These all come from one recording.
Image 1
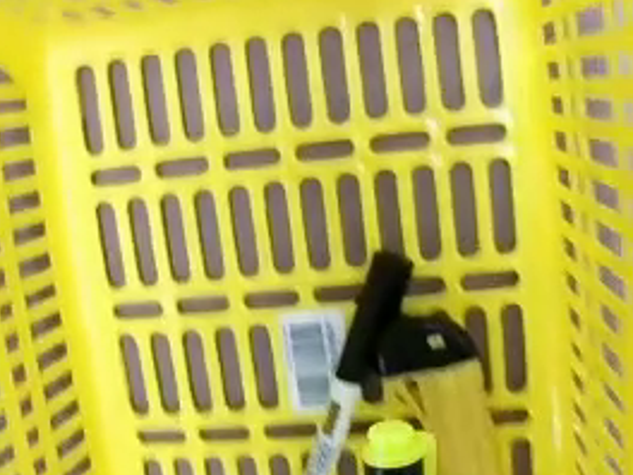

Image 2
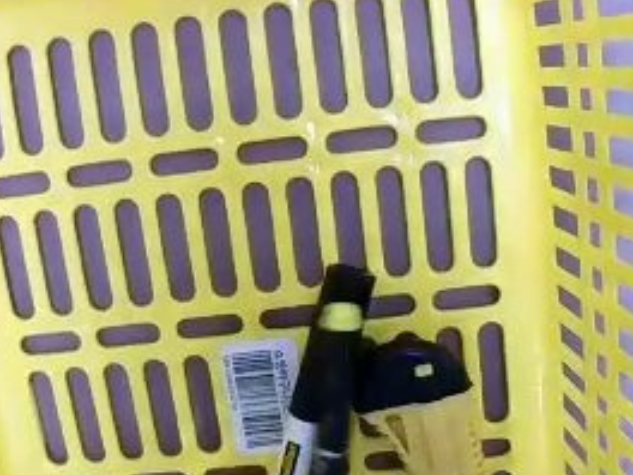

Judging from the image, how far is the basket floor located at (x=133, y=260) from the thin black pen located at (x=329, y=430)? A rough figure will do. 8 cm
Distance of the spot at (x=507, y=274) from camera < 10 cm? no
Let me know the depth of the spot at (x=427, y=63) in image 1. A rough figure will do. 30 cm
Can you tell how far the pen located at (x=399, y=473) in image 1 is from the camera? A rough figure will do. 13 cm
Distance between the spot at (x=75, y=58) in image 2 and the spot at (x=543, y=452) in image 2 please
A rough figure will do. 20 cm
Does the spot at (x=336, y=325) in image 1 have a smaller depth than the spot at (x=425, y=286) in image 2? no
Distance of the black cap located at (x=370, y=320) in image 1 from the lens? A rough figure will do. 31 cm
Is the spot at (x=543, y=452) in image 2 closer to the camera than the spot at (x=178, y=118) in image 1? yes
